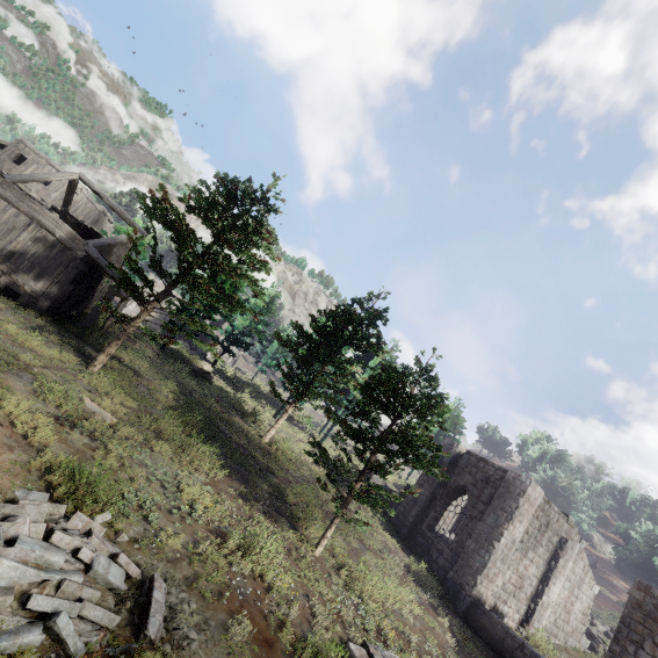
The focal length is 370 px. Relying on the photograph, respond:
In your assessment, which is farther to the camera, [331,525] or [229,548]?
[331,525]

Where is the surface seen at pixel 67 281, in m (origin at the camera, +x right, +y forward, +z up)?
(-12.60, 18.15, 2.29)

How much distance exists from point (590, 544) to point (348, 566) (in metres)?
84.2

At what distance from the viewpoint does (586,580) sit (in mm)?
21440

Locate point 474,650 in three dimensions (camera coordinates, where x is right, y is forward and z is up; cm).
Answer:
(545, 1390, -1208)

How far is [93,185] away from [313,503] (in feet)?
73.0

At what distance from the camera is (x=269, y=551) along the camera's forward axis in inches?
373

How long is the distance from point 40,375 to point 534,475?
72.9 meters

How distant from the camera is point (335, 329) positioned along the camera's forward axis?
21.7 metres

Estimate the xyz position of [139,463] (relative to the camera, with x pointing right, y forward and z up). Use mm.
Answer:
(-5283, 10493, -3769)

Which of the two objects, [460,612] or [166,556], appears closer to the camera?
[166,556]

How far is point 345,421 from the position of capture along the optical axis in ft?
40.1

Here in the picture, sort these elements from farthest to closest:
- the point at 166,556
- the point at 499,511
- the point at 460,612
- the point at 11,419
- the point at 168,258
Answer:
1. the point at 168,258
2. the point at 499,511
3. the point at 460,612
4. the point at 11,419
5. the point at 166,556

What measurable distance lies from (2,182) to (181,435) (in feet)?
48.8

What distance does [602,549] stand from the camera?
7051 cm

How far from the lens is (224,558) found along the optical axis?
880 cm

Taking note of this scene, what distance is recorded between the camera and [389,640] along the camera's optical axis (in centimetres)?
1048

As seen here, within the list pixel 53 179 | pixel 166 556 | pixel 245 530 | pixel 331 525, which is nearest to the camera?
pixel 166 556

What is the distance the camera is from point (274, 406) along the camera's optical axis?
37573mm

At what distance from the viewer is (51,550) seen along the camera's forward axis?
5885mm

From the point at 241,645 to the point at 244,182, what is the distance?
1471cm

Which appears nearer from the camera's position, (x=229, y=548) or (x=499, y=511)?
(x=229, y=548)

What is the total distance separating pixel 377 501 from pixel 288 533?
10.3 feet
